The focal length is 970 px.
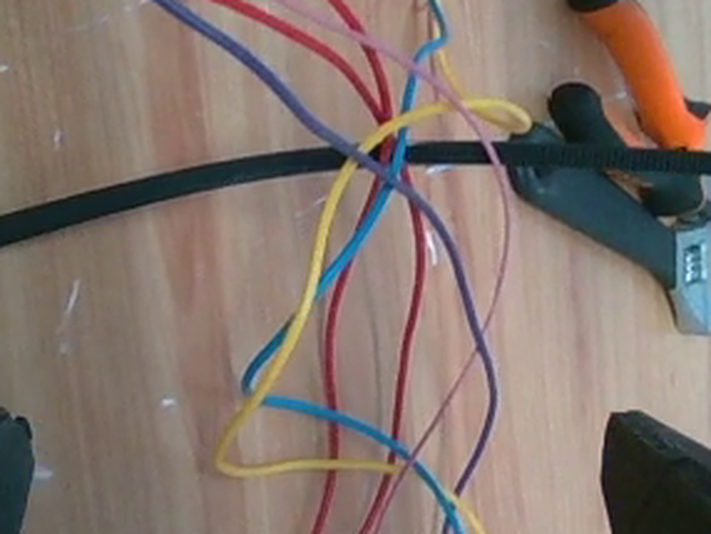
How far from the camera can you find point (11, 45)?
0.15 m

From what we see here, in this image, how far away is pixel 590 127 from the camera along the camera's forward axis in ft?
1.01

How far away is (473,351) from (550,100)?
0.291ft

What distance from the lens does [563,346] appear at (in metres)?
0.32

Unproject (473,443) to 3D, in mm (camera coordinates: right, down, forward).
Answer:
(33, 50, 274)

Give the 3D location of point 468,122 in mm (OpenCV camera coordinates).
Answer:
(31, -39, 268)

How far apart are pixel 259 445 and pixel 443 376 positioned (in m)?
0.07

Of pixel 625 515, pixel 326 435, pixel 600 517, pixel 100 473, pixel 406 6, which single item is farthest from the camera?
pixel 600 517

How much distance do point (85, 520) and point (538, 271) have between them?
18.1 cm

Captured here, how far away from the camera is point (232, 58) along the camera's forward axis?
196 millimetres

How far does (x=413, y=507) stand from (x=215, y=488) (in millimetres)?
74

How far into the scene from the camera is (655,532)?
0.421 ft

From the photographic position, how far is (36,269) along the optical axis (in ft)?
0.52

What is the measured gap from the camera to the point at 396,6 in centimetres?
24.3

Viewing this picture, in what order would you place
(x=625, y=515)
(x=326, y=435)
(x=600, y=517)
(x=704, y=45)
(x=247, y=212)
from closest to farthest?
(x=625, y=515) < (x=247, y=212) < (x=326, y=435) < (x=600, y=517) < (x=704, y=45)

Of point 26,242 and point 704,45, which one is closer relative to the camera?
point 26,242

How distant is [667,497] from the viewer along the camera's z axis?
0.12 m

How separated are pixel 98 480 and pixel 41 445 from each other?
0.01 meters

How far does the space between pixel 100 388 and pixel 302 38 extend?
0.09 meters

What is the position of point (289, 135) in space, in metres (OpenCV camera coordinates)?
(-0.014, -0.028, 0.210)

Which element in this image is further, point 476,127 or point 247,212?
point 476,127

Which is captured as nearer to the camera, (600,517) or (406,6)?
(406,6)

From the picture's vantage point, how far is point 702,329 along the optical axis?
1.332 feet
